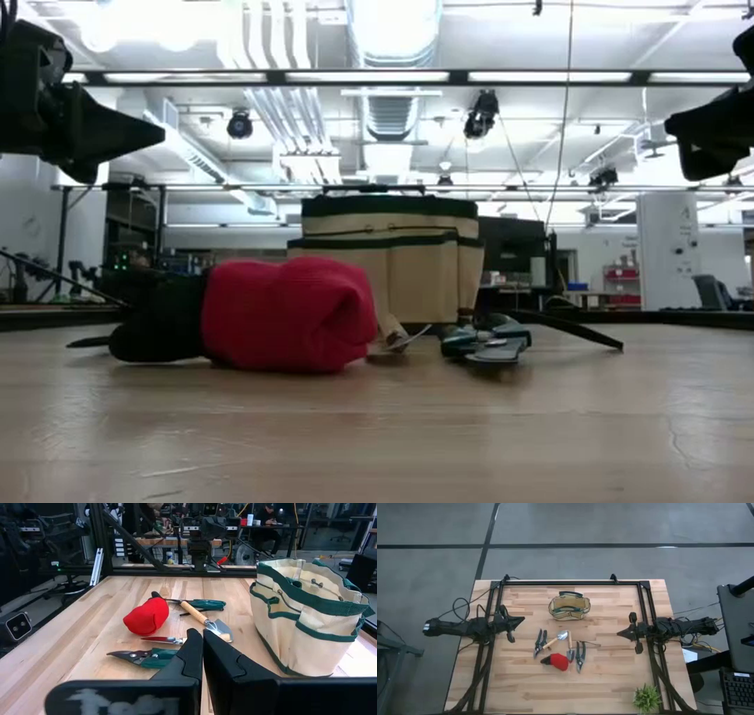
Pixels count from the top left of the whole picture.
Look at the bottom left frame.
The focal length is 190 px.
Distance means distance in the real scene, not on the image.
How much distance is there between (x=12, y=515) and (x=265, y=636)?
797 mm

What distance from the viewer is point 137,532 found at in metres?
1.915

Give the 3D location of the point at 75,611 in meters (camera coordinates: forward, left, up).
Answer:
(0.493, 0.291, -0.011)

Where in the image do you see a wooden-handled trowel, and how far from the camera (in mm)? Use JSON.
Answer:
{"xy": [203, 620], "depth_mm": 439}

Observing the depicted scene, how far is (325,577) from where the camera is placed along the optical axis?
0.315 metres

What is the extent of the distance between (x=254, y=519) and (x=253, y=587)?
12.686ft

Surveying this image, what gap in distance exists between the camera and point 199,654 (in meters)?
0.074

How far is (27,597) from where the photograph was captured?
8.481 feet

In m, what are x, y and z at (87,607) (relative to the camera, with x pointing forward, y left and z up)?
(0.517, 0.270, 0.000)

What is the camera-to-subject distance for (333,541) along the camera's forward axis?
4.273 m

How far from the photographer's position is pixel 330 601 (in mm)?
228

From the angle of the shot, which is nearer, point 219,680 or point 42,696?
point 219,680

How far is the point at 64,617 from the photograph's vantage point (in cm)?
46.8

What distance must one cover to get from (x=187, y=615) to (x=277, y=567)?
229mm

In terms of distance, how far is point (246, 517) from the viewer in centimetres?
370.7

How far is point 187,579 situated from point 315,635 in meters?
0.512

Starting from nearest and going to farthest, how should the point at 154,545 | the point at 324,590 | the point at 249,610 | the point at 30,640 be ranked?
the point at 324,590, the point at 30,640, the point at 249,610, the point at 154,545

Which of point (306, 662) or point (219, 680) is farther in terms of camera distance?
point (306, 662)
